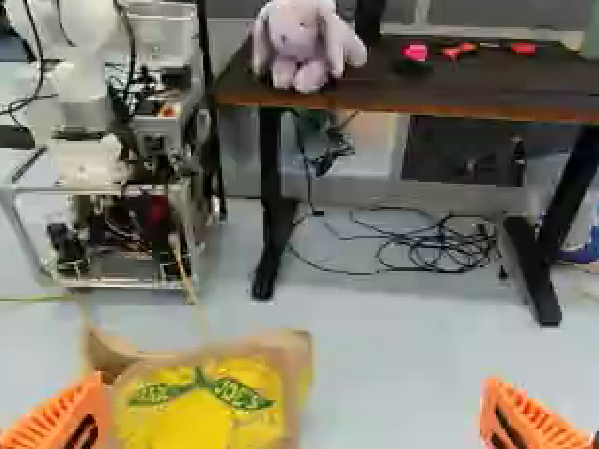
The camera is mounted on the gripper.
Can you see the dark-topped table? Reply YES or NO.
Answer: YES.
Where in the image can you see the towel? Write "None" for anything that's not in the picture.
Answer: None
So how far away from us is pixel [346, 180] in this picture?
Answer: 188.7 centimeters.
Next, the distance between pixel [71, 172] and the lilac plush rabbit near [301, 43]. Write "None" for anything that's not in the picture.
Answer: 65.9 centimeters.
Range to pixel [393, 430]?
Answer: 108.4 centimeters.
